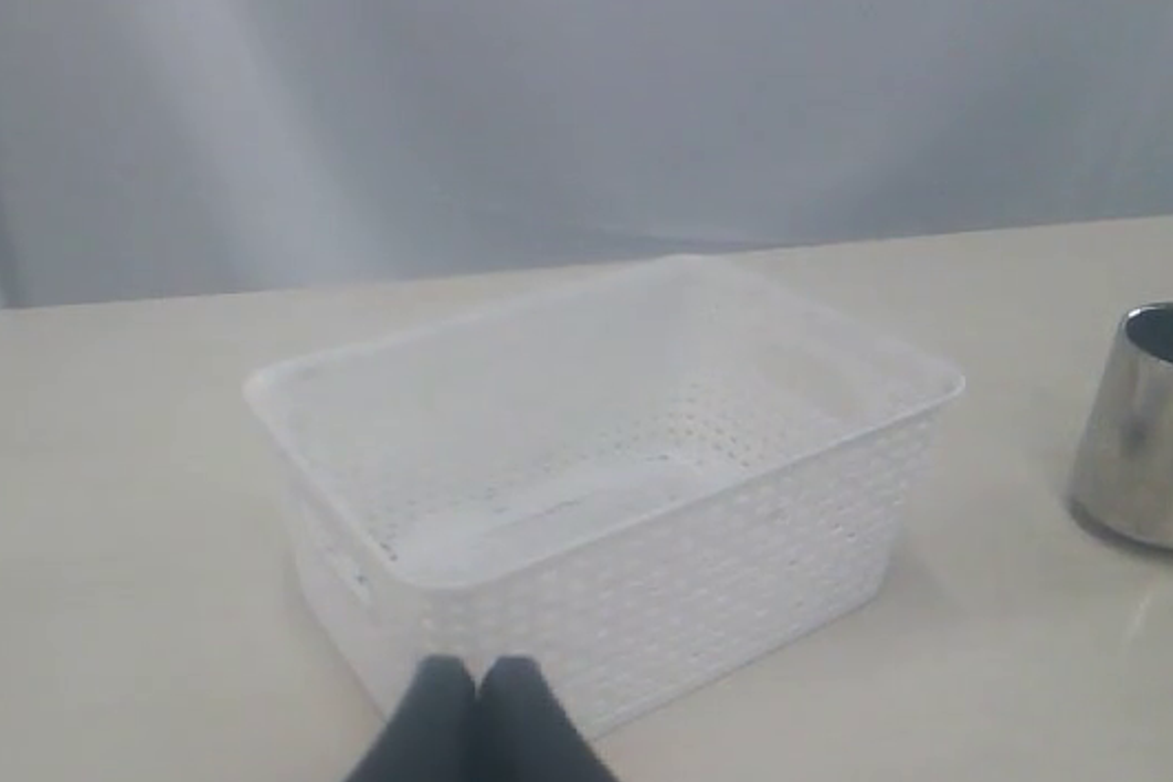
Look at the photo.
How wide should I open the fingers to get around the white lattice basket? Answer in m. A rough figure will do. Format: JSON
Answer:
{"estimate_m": 0.24}
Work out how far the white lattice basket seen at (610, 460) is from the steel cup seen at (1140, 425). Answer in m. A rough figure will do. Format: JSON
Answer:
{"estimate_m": 0.22}
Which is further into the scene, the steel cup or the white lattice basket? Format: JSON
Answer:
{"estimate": "white lattice basket"}
